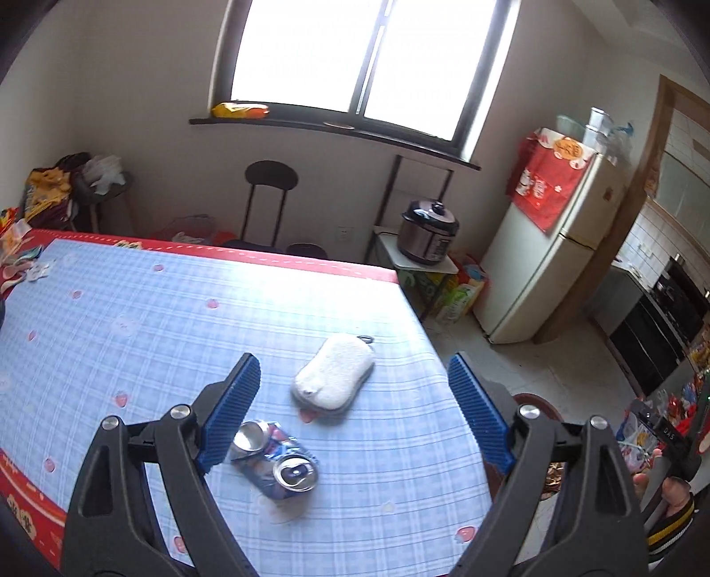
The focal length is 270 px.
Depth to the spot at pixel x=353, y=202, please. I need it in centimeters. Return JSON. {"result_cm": 145.1}
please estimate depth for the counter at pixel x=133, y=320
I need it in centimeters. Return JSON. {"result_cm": 38.1}
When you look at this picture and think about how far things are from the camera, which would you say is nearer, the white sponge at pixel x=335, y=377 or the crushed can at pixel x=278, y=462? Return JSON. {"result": "crushed can"}
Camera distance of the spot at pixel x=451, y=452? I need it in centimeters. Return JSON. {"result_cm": 32.7}
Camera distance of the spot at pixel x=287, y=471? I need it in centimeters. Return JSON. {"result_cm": 26.6}
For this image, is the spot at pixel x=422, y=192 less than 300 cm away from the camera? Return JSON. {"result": true}
